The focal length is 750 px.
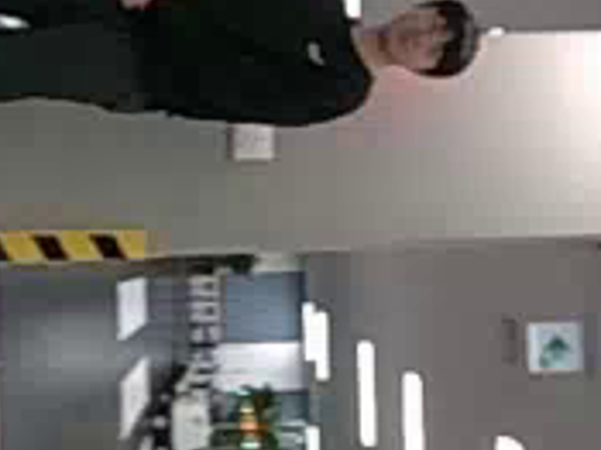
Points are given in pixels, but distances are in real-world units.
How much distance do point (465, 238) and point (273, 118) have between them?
0.86m

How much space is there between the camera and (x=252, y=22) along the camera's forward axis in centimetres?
179.5

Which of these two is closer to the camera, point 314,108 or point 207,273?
point 314,108

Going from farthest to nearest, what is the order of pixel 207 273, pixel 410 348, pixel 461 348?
pixel 207 273 > pixel 410 348 > pixel 461 348

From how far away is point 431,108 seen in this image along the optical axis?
2444mm

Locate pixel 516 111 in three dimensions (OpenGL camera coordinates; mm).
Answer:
(692, 367, -2466)

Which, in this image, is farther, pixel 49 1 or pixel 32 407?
pixel 32 407

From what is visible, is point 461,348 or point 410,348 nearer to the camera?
point 461,348

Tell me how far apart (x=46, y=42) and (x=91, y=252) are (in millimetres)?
788

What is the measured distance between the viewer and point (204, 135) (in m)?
2.38

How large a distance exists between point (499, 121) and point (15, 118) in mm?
1560

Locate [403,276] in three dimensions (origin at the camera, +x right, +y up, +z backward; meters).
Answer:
(0.964, -0.493, -7.205)

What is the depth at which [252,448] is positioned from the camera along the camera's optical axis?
9.10 meters

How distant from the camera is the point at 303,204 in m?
2.39

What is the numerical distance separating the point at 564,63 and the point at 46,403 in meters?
3.22

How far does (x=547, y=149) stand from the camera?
2465mm

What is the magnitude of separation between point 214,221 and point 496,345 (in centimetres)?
286.0

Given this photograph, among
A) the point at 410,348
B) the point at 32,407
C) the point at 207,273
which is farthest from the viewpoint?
the point at 207,273

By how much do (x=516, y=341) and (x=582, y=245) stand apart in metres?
1.03

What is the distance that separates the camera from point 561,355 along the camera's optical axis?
3392 mm

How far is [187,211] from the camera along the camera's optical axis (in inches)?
92.95

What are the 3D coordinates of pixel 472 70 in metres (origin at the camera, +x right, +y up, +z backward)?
(0.550, 0.502, -2.463)

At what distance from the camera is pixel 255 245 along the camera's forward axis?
2375 mm
